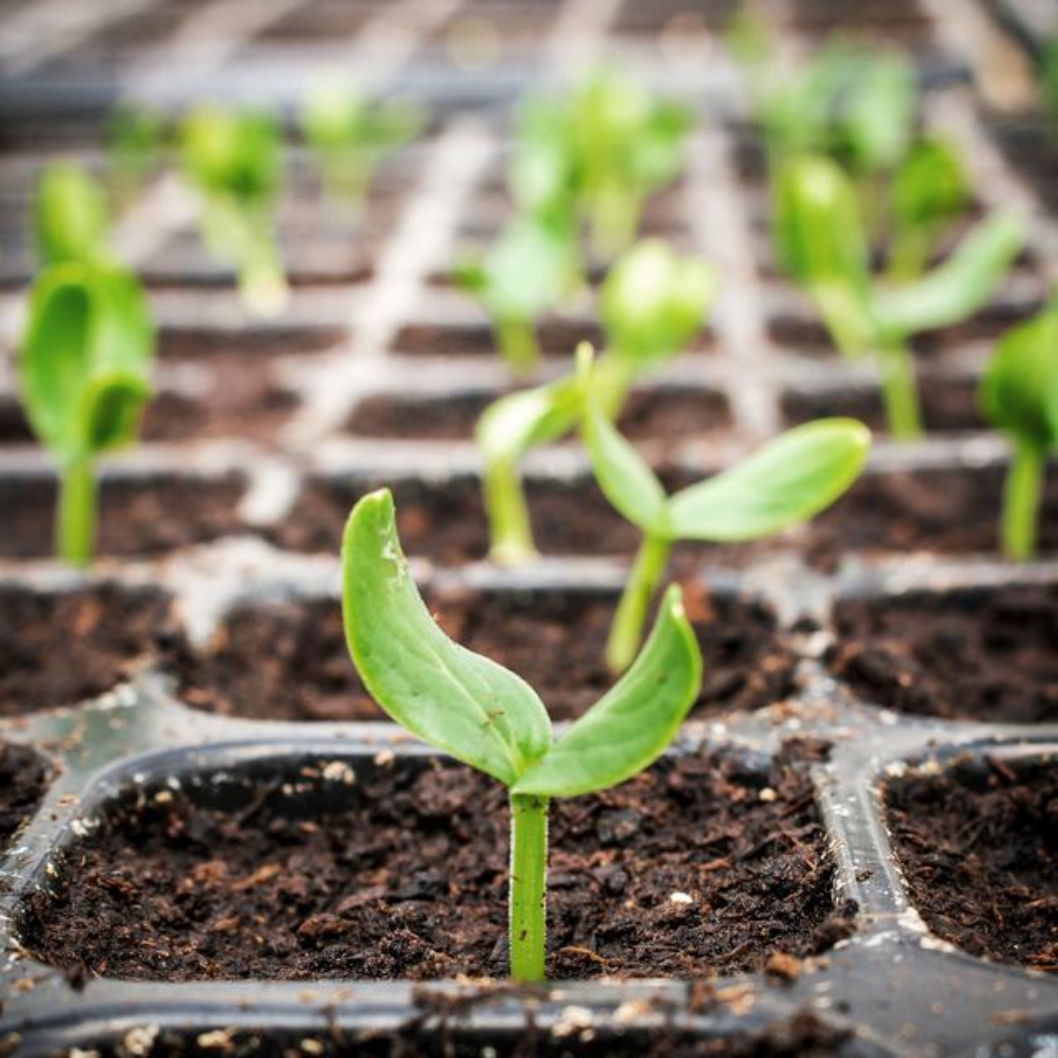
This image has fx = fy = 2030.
(1) Distance from camera to the green leaf at (x=428, y=658): does it exceed 0.55 m?
Solution: no
(2) Depth estimate for the plant sprout at (x=505, y=708), please.
Solution: 0.223 m
(3) What's the depth of pixel (x=562, y=873) in this frame?
Solution: 0.258 m
(4) What's the z-distance of pixel (x=352, y=794) from the camera?
Solution: 0.273 m
(5) Distance of pixel (x=691, y=891) from the lens?
Solution: 0.251 m
(6) Looking at this photo, what's the depth of pixel (x=237, y=837)?
Solution: 0.270 m
(7) How far is it from the plant sprout at (x=505, y=708) over to the green leaf at (x=428, y=658)?
Solution: 0.010 m
